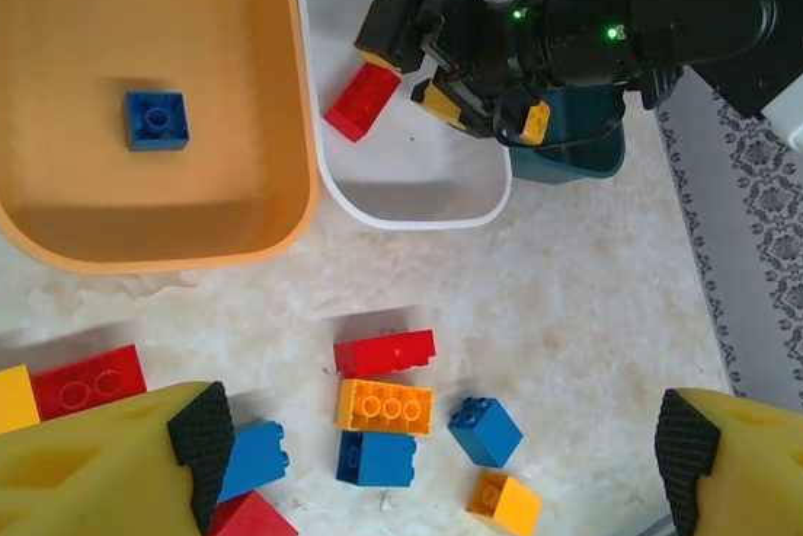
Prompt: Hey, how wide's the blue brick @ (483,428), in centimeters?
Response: It's about 4.0 centimeters across.

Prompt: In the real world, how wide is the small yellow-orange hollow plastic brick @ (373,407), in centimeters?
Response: Approximately 3.1 centimeters.

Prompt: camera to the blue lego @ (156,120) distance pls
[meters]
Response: Roughly 0.351 meters.

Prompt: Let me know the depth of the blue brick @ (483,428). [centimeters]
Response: Close to 41.2 centimeters.

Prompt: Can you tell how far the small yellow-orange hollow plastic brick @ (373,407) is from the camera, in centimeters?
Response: Roughly 38.1 centimeters from the viewpoint.

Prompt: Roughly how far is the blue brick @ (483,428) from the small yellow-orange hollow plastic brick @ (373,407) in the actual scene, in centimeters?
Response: About 8.6 centimeters, straight-line.

